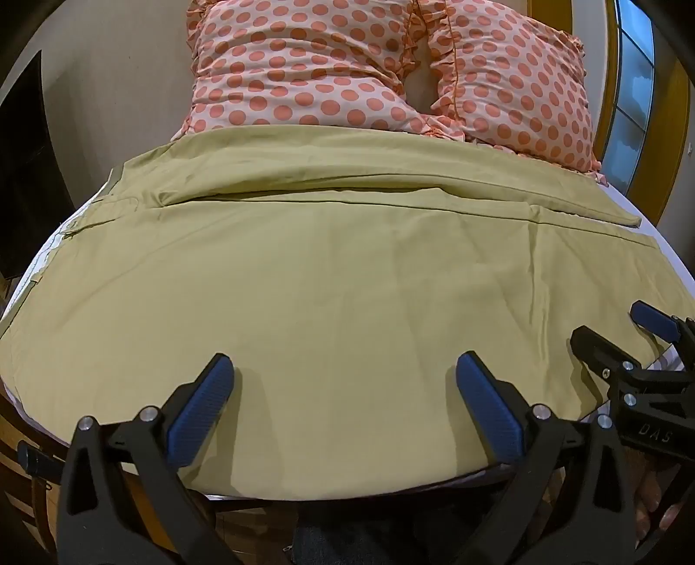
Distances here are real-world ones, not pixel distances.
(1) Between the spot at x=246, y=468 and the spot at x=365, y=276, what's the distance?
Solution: 11.8 centimeters
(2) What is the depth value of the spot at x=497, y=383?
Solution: 8.1 centimeters
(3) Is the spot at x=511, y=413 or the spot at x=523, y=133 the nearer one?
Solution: The spot at x=511, y=413
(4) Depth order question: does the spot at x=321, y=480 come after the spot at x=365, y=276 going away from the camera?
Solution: No
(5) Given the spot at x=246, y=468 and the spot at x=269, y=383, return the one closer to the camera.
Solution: The spot at x=246, y=468
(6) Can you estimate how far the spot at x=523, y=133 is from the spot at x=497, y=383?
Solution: 48.4 centimeters
